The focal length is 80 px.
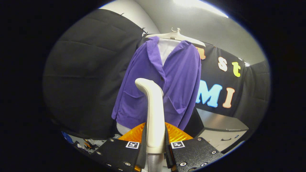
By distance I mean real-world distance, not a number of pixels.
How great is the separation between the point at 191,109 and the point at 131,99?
0.282 meters

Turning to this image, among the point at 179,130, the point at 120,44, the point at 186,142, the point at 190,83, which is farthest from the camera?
the point at 120,44

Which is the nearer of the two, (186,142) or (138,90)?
(186,142)

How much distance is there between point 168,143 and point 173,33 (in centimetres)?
55.6

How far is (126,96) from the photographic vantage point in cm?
35.8

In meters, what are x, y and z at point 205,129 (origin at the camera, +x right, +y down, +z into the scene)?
(0.223, 0.208, 0.250)

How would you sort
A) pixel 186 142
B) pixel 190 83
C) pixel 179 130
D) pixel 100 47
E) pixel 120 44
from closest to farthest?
pixel 186 142, pixel 179 130, pixel 190 83, pixel 100 47, pixel 120 44

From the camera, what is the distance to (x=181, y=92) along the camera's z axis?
1.027 ft

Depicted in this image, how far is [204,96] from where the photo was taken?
76.9 centimetres

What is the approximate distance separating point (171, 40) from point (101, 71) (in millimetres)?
733

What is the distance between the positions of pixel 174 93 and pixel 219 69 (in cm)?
91.8

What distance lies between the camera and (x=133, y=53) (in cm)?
95.2

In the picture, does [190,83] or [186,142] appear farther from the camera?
[190,83]

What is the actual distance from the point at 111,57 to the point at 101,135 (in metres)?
1.237

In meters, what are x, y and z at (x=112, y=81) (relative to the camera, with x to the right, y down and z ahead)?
(-0.488, -0.102, 0.800)

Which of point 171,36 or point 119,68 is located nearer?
point 171,36

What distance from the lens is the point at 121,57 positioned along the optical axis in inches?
32.87

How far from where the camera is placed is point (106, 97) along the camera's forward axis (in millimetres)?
773

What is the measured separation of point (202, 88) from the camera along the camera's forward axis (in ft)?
2.566

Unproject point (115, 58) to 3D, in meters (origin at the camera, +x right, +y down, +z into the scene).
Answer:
(-0.469, -0.408, 0.755)

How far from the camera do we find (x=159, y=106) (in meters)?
0.137

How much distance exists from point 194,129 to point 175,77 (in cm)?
32.4

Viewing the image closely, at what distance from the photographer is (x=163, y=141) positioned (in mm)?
87
